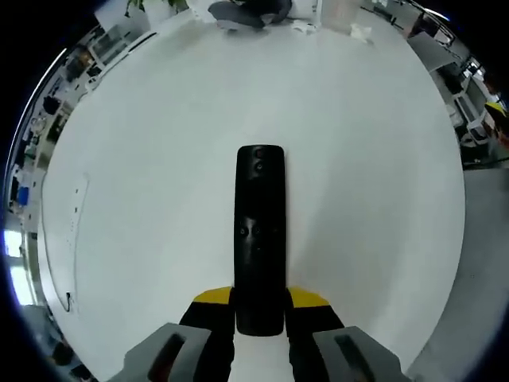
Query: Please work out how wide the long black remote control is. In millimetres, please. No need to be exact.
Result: 34 mm
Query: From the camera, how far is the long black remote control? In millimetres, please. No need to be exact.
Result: 109 mm
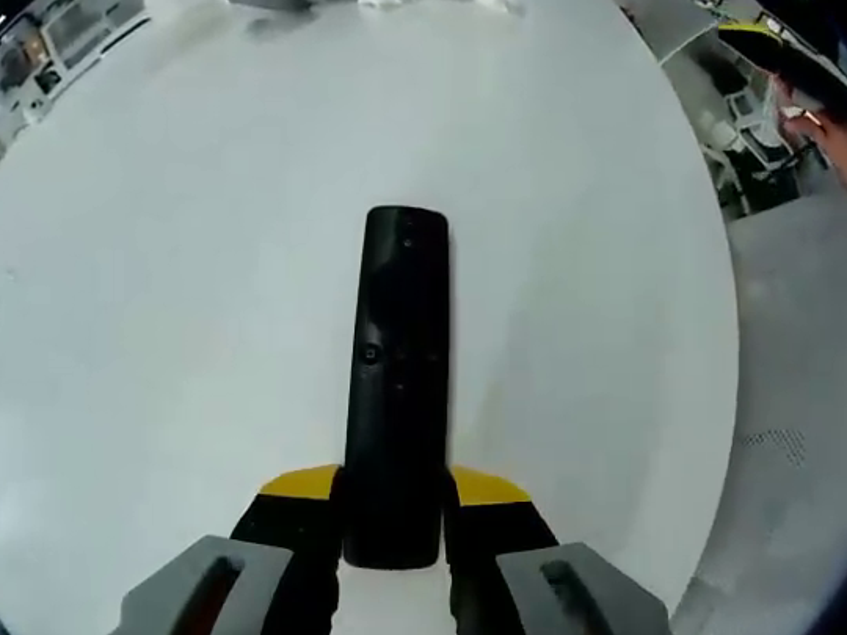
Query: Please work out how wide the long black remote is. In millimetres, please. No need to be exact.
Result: 34 mm
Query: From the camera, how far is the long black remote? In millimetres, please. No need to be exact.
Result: 110 mm
